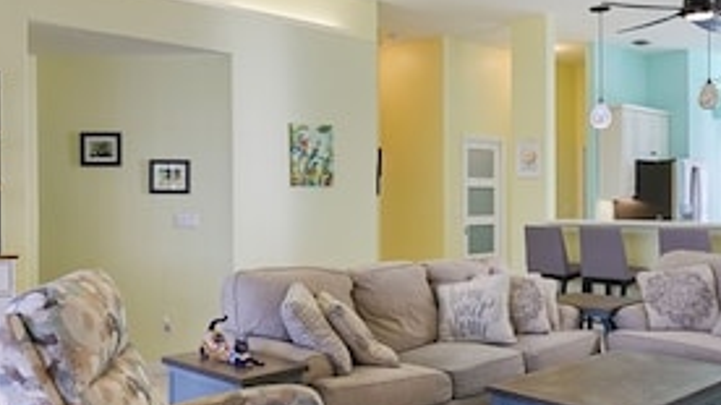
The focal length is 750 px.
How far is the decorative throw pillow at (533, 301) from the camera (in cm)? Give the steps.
Endpoints: (533, 275), (533, 334)
Real size ≈ 37.0 cm
Size in pixels = 334 - 275 = 59 px
Distance from the camera = focal length * real size / size in pixels = 750 * 37.0 / 59 = 470.3 cm
